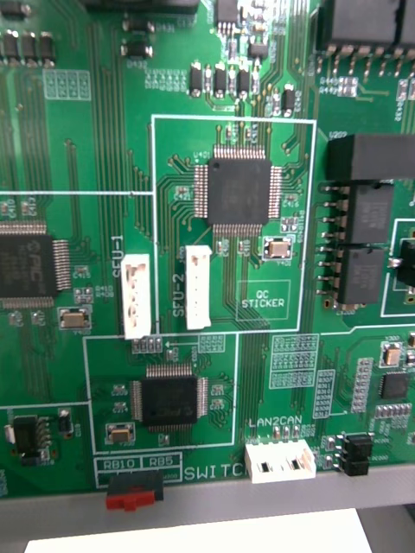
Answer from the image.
camera-to-point at (86, 479) distance ... 2.5 in
closer to viewer the point at (271, 447) vs the point at (322, 517) ... the point at (271, 447)
range the point at (86, 479) to the point at (258, 390) ... 1.5 in
